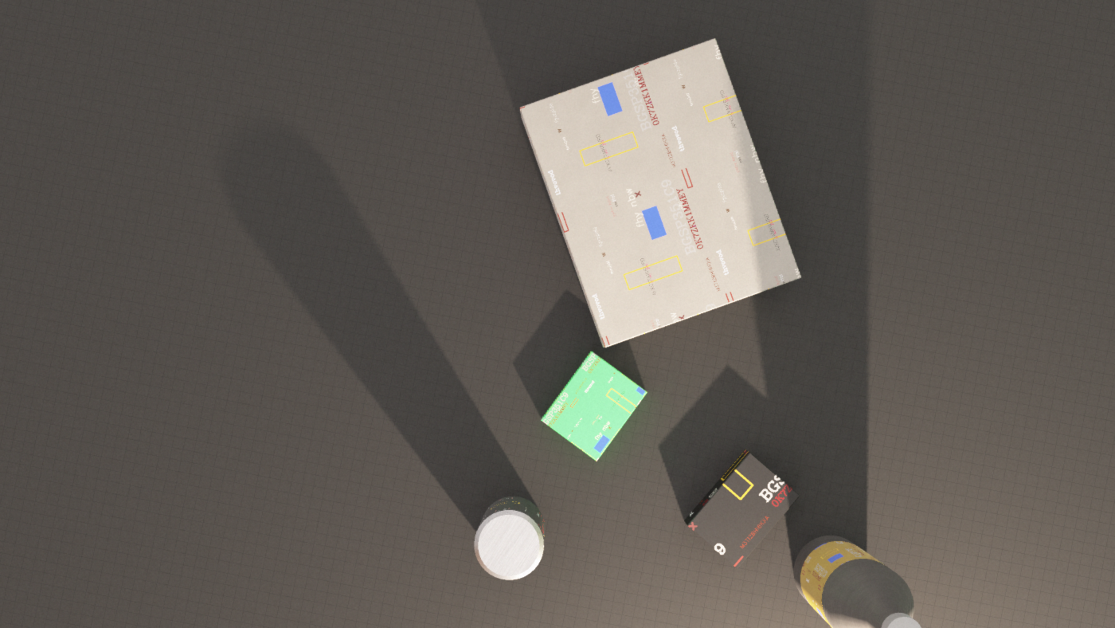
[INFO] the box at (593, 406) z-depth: 1.38 meters.
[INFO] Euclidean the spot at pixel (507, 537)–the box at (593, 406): 0.18 meters.
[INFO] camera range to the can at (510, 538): 1.28 meters.
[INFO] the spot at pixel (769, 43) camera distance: 1.42 meters.
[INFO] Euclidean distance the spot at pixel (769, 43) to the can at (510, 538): 0.58 meters.
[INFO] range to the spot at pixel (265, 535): 1.41 meters.
